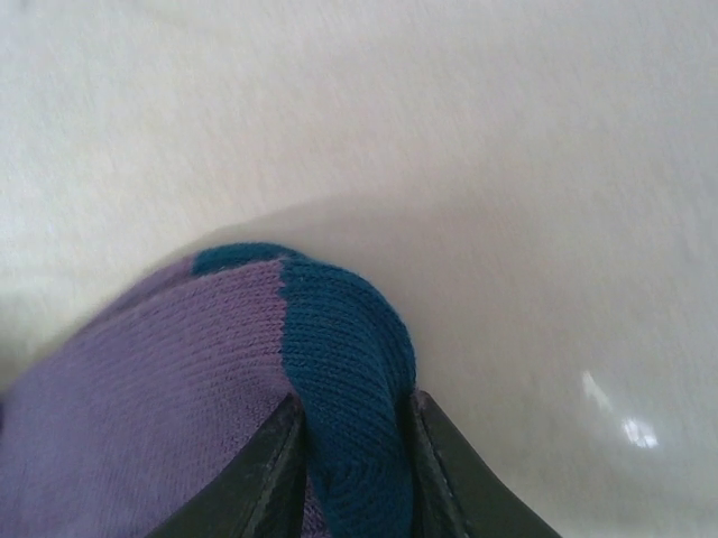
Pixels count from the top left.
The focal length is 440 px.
Q: Which one is farther, camera-wise: point (70, 512) or point (660, 400)?
1) point (70, 512) 2) point (660, 400)
A: 1
Q: Distance of point (415, 59) from the lens?
1) 8.8 cm 2) 13.1 cm 3) 5.9 cm
A: 1
Q: please estimate depth for point (72, 146)
1) 15.3 cm 2) 7.6 cm 3) 10.8 cm
A: 3
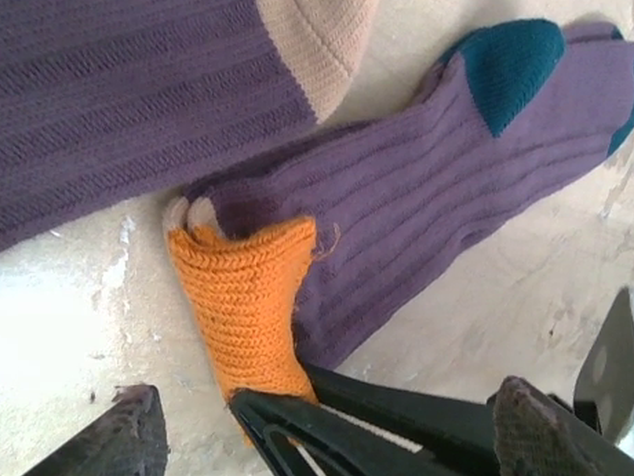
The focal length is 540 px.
Q: Which one is farther, camera-wise: point (448, 348) or point (149, 291)?
1) point (448, 348) 2) point (149, 291)
A: 1
Q: Distance of point (487, 64) from the lens?
1) 32.2 cm 2) 7.7 cm 3) 12.4 cm 4) 19.9 cm
A: 4
Q: please estimate depth for point (175, 358)
1) 29.8 cm 2) 16.1 cm
A: 2
